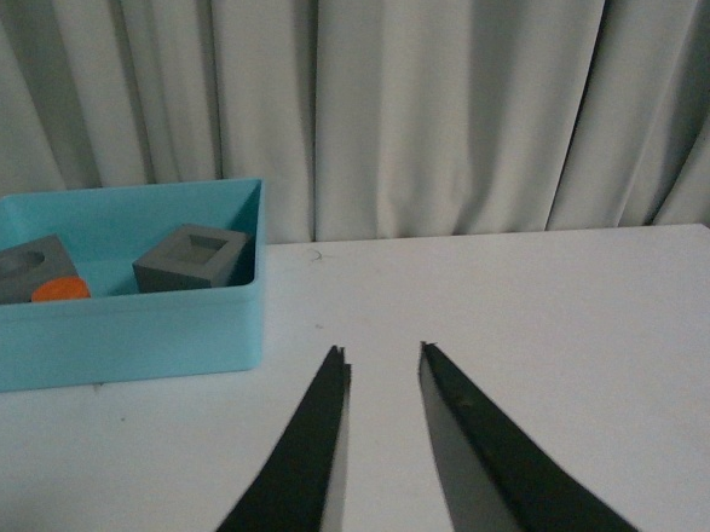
Which side would I find the blue box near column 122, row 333 on relative to my fingers, left or right?
Left
Determine how far the end effector tips are from the square-recessed gray cube near column 197, row 256.
16.6in
How far is the blue box in front of your fingers, counting only the gripper's forward direction?
9.6in
